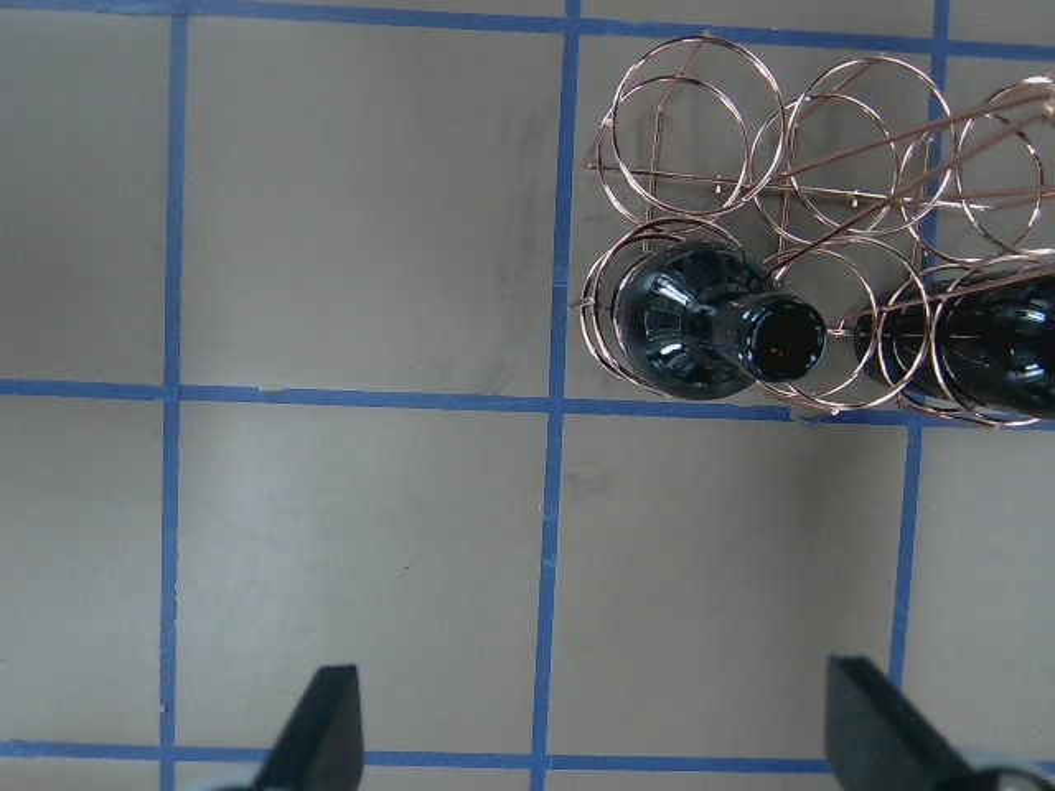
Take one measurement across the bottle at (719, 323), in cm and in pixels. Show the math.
Real size: about 6.7 cm
Edge pixels: (698, 241), (737, 391)
Size in pixels = sqrt((737 - 698)^2 + (391 - 241)^2) = 155 px
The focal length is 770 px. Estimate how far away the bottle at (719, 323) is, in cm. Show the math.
Distance from the camera = focal length * real size / size in pixels = 770 * 6.7 / 155 = 33.3 cm
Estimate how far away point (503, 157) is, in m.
0.48
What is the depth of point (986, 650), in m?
0.51
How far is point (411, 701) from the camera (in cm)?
50.4
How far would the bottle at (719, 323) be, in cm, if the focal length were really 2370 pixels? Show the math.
Distance from the camera = focal length * real size / size in pixels = 2370 * 6.7 / 155 = 102.4 cm
